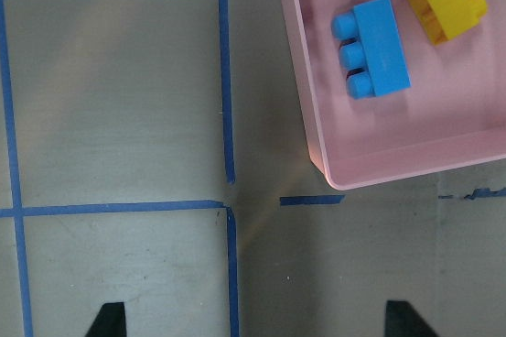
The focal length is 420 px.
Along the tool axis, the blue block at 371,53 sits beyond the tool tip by 29.0 cm.
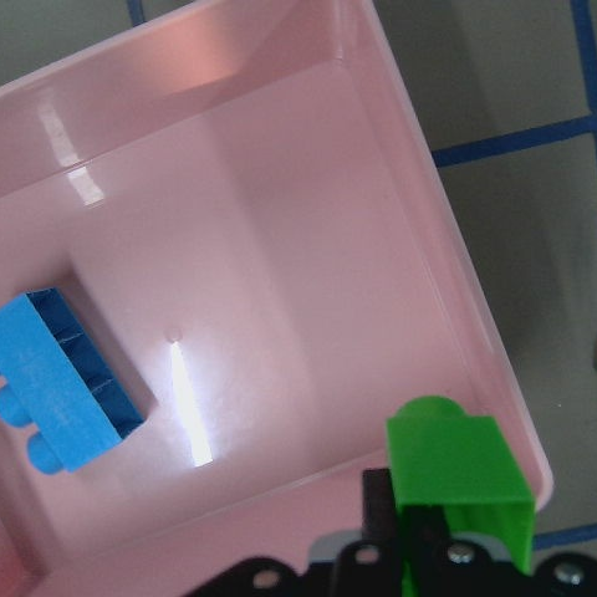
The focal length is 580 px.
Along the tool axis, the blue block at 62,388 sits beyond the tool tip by 14.8 cm.
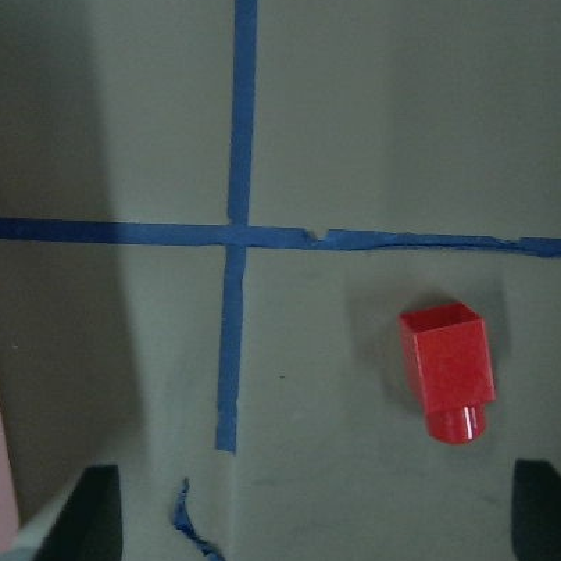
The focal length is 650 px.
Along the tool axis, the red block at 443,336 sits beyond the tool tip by 11.3 cm.
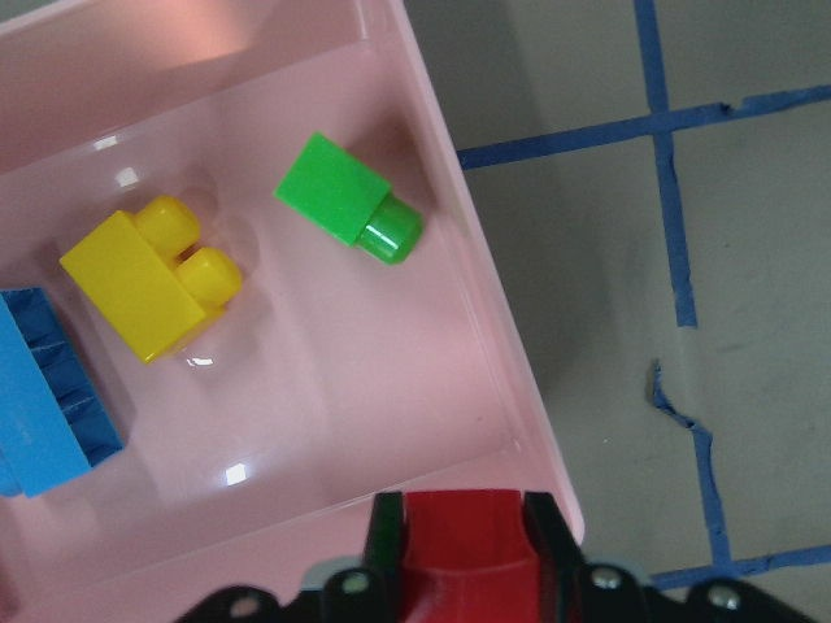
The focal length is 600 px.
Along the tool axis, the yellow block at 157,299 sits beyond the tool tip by 12.1 cm.
